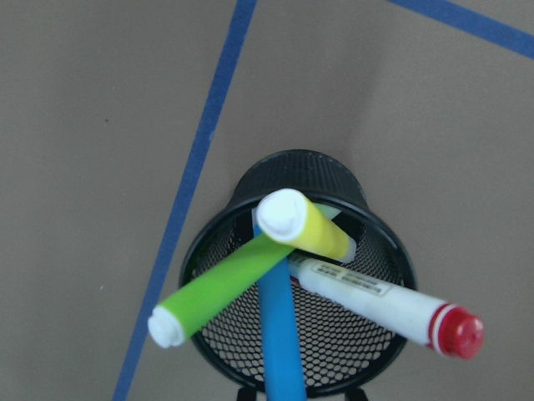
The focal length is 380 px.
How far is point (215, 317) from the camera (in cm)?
16.6
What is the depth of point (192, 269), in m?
0.142
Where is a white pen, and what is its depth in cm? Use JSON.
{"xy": [367, 292], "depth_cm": 13.5}
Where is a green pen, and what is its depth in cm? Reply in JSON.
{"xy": [221, 292], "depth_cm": 13.7}
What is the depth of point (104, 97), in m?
0.221
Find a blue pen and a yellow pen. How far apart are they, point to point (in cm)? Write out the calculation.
Blue pen: at (283, 360), depth ≈ 14.3 cm
Yellow pen: at (313, 230), depth ≈ 12.3 cm
Offset across the image ≈ 5.1 cm
Depth offset = 14.3 - 12.3 = 2.0 cm
Straight-line distance = √(offset across the image² + depth offset²) = √(5.1² + 2.0²) = 5.5 cm
